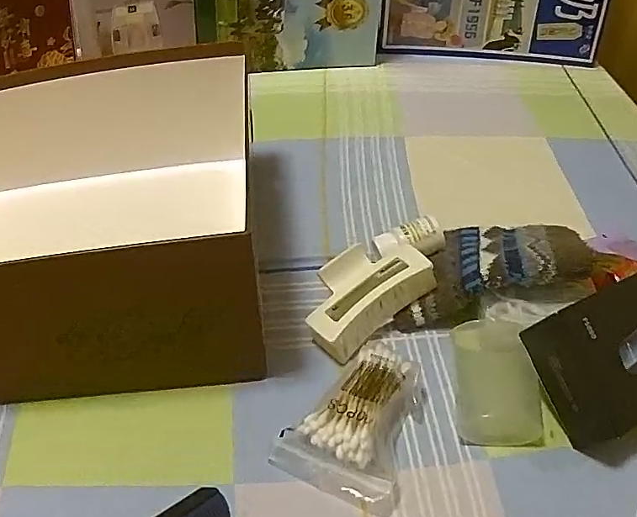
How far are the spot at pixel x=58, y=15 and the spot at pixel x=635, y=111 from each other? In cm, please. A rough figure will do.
The spot at pixel x=58, y=15 and the spot at pixel x=635, y=111 sit about 66 centimetres from each other.
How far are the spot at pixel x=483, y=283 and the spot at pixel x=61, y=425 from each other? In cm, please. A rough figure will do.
The spot at pixel x=483, y=283 and the spot at pixel x=61, y=425 sit about 28 centimetres from each other.
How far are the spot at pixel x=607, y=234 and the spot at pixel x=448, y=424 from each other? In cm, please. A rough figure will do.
The spot at pixel x=607, y=234 and the spot at pixel x=448, y=424 sit about 24 centimetres from each other.
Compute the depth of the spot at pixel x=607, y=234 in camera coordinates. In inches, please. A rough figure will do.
The distance between the lens and the spot at pixel x=607, y=234 is 19 inches.
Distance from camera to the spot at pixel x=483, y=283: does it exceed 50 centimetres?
No
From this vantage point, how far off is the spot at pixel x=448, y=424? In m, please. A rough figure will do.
The distance from the camera to the spot at pixel x=448, y=424 is 0.35 metres.
